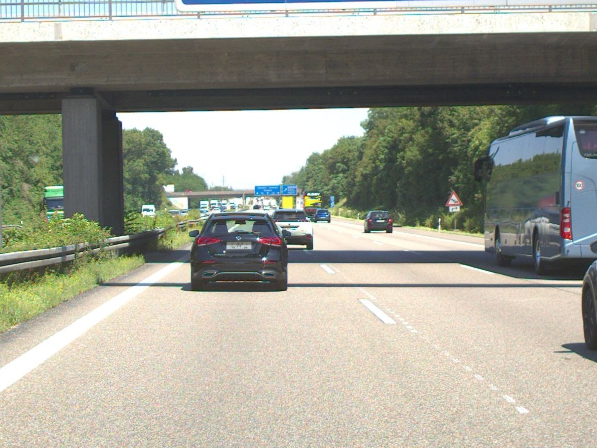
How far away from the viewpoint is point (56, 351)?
17.8 m

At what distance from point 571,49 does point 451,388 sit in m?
35.2

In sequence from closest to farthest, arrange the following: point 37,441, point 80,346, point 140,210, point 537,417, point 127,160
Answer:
1. point 37,441
2. point 537,417
3. point 80,346
4. point 127,160
5. point 140,210

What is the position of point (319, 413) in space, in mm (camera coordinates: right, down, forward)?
(154, 1401, 12799)

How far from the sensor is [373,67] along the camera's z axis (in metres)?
48.5

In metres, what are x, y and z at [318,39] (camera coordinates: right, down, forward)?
(0.54, -5.01, 46.91)

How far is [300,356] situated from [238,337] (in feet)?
8.23

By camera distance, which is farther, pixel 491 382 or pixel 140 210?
pixel 140 210

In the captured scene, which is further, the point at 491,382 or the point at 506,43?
the point at 506,43

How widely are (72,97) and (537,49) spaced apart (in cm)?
1618

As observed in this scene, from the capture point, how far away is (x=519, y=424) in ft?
39.9

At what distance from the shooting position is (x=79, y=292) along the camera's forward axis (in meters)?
28.1

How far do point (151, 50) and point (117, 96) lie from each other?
4.85 m

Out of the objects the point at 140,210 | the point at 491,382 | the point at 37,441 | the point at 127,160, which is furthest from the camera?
the point at 140,210

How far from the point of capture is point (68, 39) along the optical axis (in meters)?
45.8

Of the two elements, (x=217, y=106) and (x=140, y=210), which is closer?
(x=217, y=106)

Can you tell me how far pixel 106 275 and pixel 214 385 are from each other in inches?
709

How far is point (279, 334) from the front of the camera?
2043 cm

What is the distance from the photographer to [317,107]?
189ft

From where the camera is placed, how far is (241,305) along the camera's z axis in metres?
26.6

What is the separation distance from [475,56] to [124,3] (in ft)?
32.9

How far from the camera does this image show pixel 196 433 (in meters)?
11.6

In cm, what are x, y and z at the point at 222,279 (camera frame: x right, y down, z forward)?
(-130, 94, 2924)
